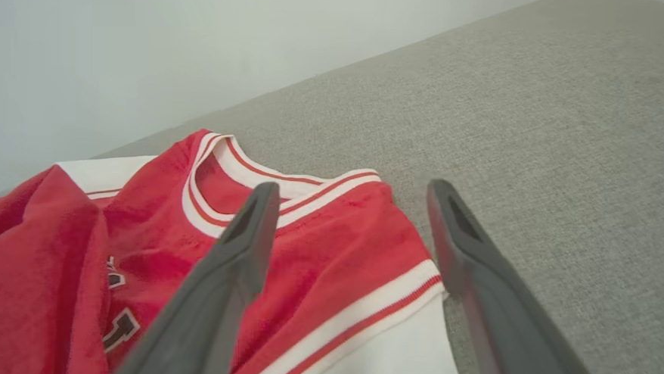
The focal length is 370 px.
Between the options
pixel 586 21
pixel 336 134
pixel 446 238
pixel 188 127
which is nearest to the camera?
pixel 446 238

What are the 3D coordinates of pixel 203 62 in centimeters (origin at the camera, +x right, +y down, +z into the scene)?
(-19.3, -18.9, 57.4)

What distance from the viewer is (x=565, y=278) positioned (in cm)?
14.4

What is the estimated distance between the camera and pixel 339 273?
0.547ft

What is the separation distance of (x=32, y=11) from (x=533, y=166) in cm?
66.7

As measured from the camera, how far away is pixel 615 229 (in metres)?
0.150

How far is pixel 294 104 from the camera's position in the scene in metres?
0.367

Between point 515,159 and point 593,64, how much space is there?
4.87 inches

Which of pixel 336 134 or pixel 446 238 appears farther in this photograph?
pixel 336 134

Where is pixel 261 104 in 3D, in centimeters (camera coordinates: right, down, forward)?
(-7.4, -8.7, 39.8)

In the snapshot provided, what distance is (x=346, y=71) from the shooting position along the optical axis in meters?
0.404

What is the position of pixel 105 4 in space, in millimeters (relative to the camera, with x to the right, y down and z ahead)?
(-313, -252, 528)

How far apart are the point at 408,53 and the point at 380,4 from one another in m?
0.190

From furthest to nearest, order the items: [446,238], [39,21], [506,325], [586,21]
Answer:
[39,21], [586,21], [446,238], [506,325]

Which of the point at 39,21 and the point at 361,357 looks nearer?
the point at 361,357

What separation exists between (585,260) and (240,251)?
0.466 ft

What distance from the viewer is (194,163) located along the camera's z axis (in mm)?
291

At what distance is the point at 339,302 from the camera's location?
0.530 feet

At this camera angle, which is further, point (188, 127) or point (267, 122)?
point (188, 127)

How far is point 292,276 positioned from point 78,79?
58.9 centimetres

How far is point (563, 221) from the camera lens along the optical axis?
162mm

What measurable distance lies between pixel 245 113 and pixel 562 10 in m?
0.343

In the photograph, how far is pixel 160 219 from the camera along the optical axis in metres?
0.264
